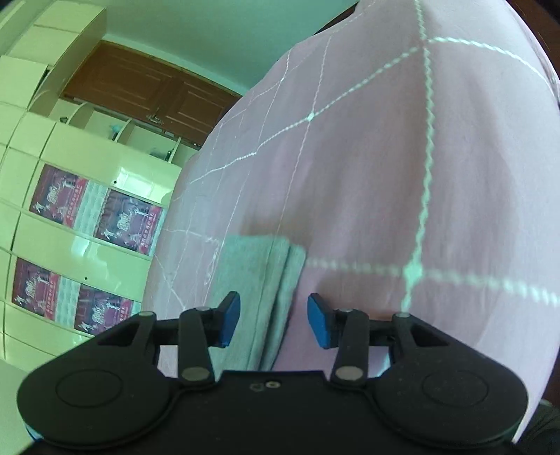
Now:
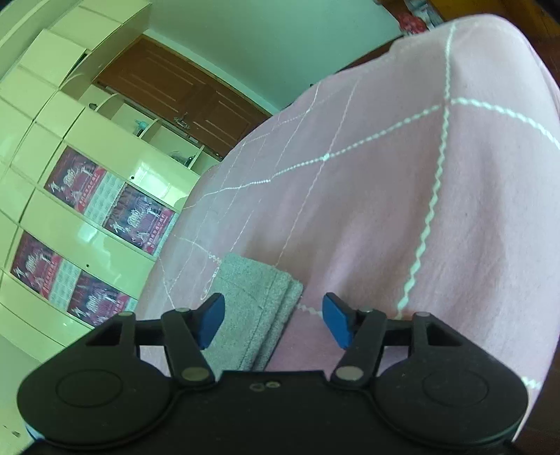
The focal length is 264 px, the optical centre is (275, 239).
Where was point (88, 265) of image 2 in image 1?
[86, 278]
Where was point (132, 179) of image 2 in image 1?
[115, 183]
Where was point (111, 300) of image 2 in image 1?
[115, 308]
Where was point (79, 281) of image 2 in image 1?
[81, 296]
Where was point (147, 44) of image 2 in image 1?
[108, 49]
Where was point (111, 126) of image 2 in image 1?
[85, 135]
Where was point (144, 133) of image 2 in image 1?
[119, 136]
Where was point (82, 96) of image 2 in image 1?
[52, 112]
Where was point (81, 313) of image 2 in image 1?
[88, 327]
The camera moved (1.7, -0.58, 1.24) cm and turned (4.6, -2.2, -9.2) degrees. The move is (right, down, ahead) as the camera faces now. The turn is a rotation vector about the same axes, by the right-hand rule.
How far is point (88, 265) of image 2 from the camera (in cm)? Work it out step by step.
Match in image 1: (86, 278)
Lens distortion: too large to triangulate
Depth by eye ≈ 150.2 cm
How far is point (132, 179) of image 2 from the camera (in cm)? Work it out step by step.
Match in image 1: (115, 183)
Lens distortion: too large to triangulate
Depth by eye ≈ 163.1 cm
